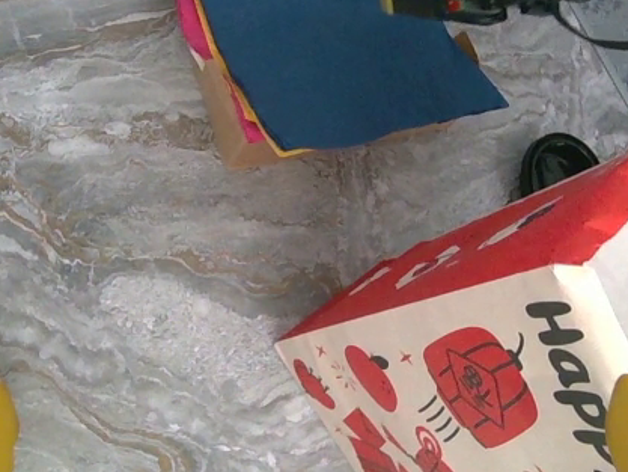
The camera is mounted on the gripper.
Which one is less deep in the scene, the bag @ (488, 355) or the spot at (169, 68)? bag @ (488, 355)
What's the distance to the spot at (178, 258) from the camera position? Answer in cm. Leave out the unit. 39.7
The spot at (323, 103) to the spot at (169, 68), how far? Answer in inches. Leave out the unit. 4.9
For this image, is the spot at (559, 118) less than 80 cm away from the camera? yes
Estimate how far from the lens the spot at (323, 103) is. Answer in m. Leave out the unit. 0.397
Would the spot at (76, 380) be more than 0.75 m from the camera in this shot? no
